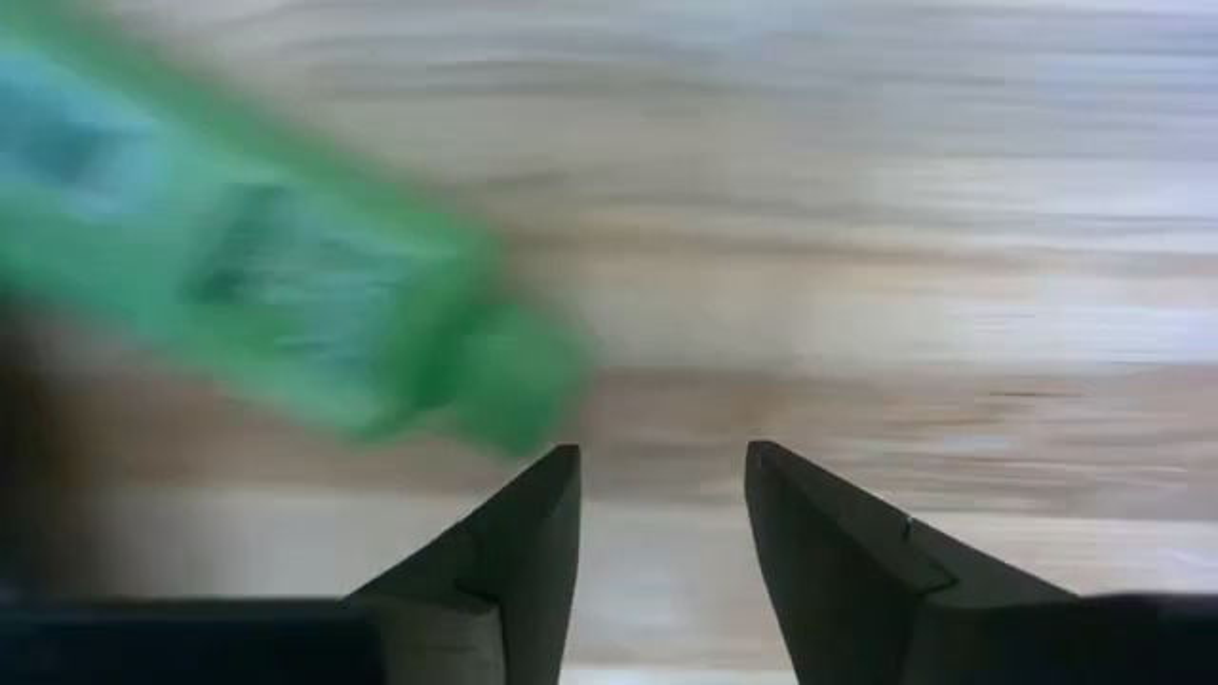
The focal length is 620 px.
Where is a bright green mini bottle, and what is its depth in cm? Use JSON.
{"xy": [286, 286], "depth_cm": 10.5}
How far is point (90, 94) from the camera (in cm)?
9.5
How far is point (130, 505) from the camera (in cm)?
13.3
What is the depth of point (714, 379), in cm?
11.9
